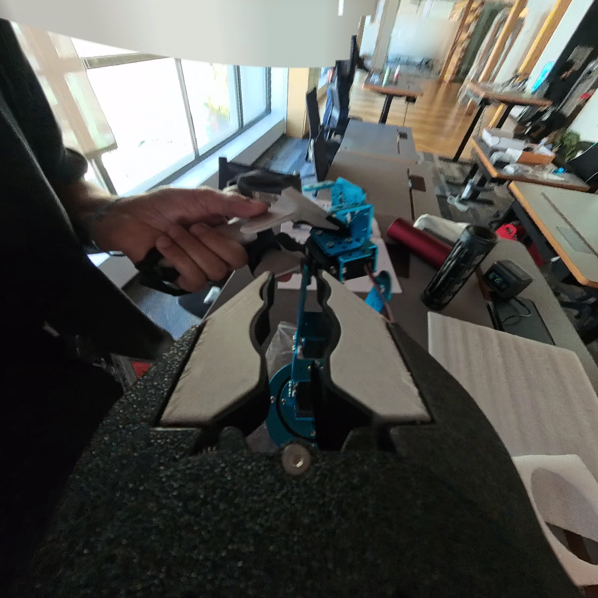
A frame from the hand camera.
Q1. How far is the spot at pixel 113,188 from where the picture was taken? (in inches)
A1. 77.0

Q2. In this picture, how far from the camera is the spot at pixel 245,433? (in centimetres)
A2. 7.2

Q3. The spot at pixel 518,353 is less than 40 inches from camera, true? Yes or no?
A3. yes

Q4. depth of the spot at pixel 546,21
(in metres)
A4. 4.236

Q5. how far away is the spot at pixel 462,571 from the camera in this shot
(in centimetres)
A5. 3.8

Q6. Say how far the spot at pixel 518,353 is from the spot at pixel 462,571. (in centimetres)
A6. 60.1

